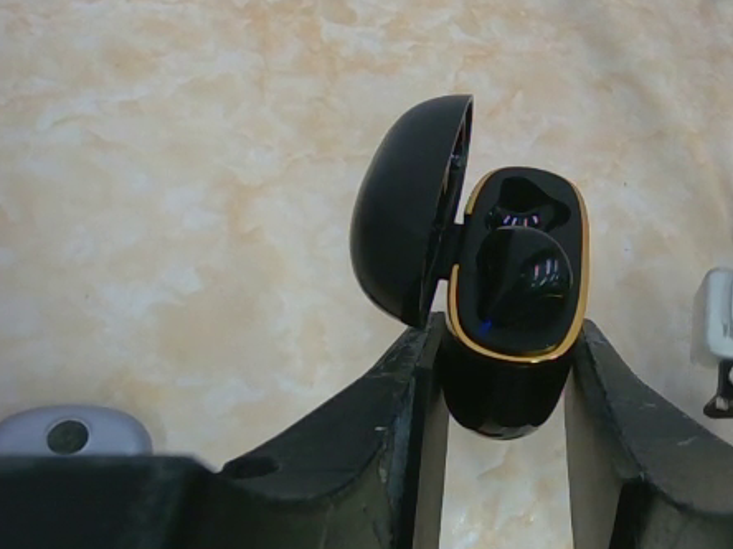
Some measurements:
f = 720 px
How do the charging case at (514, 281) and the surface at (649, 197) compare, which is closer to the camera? the charging case at (514, 281)
